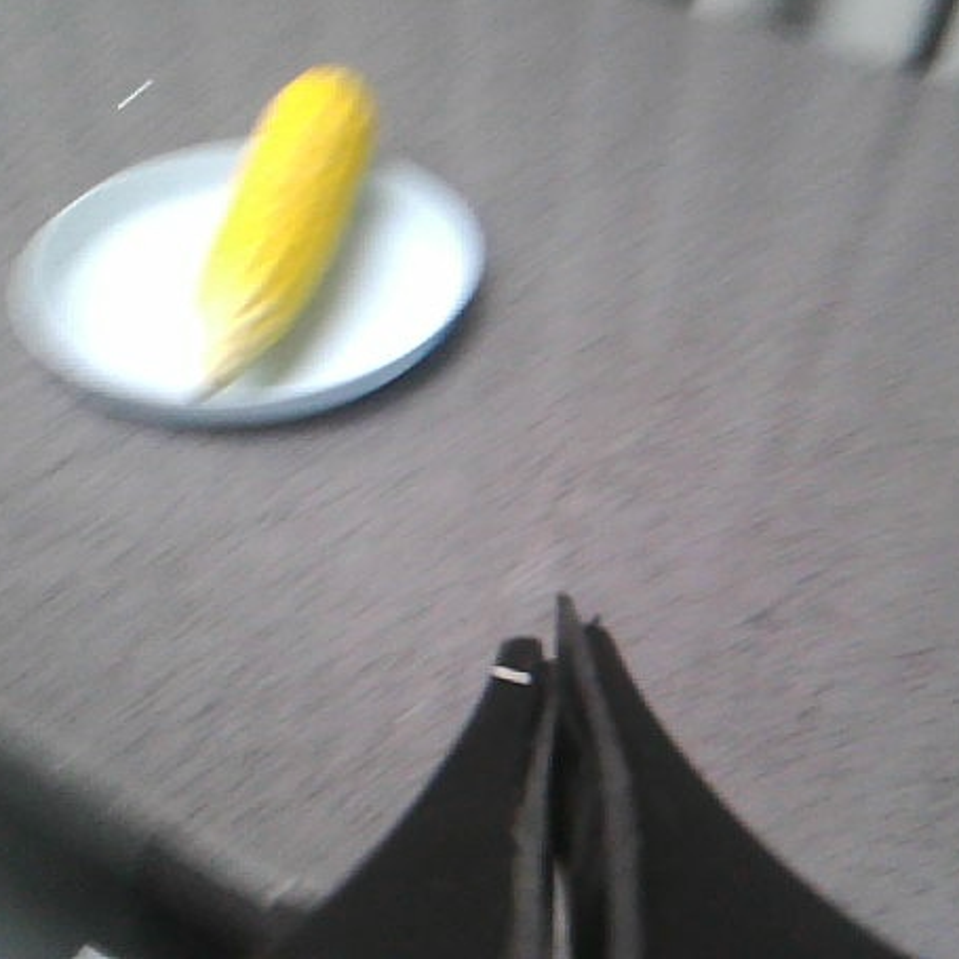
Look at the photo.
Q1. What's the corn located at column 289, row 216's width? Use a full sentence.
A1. The corn located at column 289, row 216 is roughly 0.048 m across.

